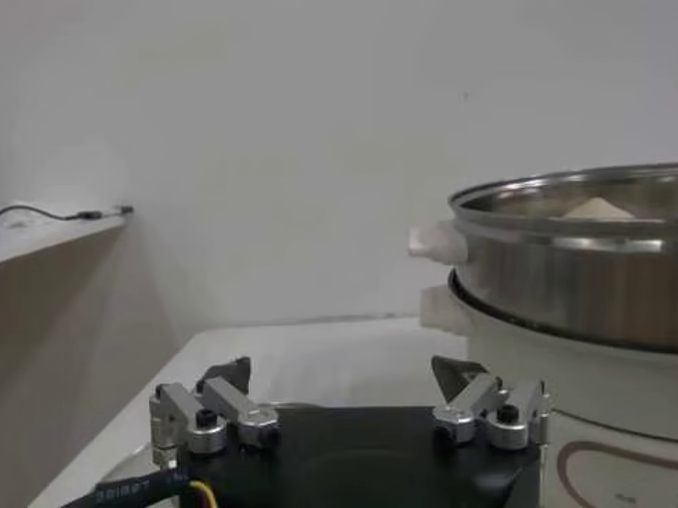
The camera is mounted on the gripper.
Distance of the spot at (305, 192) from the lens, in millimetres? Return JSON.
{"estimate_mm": 706}

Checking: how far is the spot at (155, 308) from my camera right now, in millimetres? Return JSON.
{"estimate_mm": 778}

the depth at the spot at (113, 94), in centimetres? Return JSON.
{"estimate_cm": 69.4}

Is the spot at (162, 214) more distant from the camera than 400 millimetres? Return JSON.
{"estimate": true}

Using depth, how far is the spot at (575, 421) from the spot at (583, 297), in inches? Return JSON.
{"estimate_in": 3.2}

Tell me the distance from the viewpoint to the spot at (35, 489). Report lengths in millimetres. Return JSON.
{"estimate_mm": 906}

